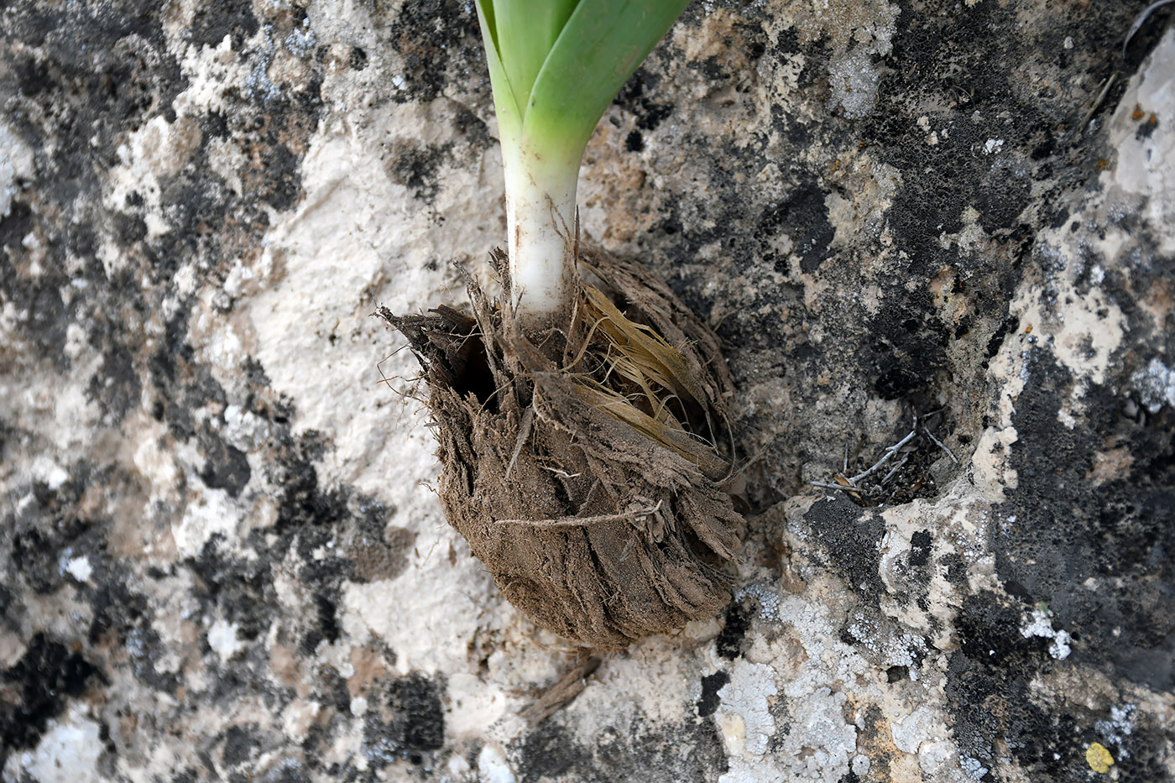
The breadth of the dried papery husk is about 5.2 cm.
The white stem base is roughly 1.0 cm across.
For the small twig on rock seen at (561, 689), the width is 0.5 cm.
